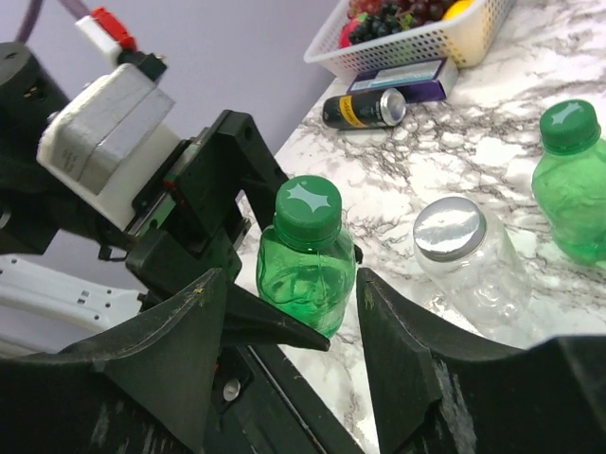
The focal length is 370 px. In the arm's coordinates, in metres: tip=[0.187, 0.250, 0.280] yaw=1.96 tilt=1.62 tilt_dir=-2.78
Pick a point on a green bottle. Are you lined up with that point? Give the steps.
Green bottle: at (306, 262)
Spot straight below the gripper: (493, 428)
Gap right in the picture ≈ -0.008 m
Gap up in the picture ≈ 0.026 m
Picture right, in the arm's axes = (cos(yaw), sin(yaw)) = (cos(1.96), sin(1.96)) = (-0.379, 0.925)
Picture up, in the arm's axes = (-sin(yaw), cos(yaw)) = (-0.925, -0.379)
Move = gap right · picture right + gap up · picture up = -0.008 · (-0.379, 0.925) + 0.026 · (-0.925, -0.379) = (-0.021, -0.017) m
Goal = tip + move = (0.187, 0.250) + (-0.021, -0.017) = (0.166, 0.233) m
Length of the move = √((-0.021)² + (-0.017)²) = 0.027 m
Lined up (within 0.02 m)? 0.027 ≥ 0.02, so no
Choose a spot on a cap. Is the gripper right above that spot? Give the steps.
Cap: at (571, 128)
Spot straight below the gripper: (493, 428)
Gap right in the picture ≈ 0.135 m
Gap up in the picture ≈ 0.111 m
Picture right, in the arm's axes = (cos(yaw), sin(yaw)) = (cos(1.96), sin(1.96)) = (-0.379, 0.925)
Picture up, in the arm's axes = (-sin(yaw), cos(yaw)) = (-0.925, -0.379)
Move = gap right · picture right + gap up · picture up = 0.135 · (-0.379, 0.925) + 0.111 · (-0.925, -0.379) = (-0.154, 0.083) m
Goal = tip + move = (0.187, 0.250) + (-0.154, 0.083) = (0.033, 0.333) m
Length of the move = √((-0.154)² + 0.083²) = 0.175 m
Lined up (within 0.02 m)? 0.175 ≥ 0.02, so no
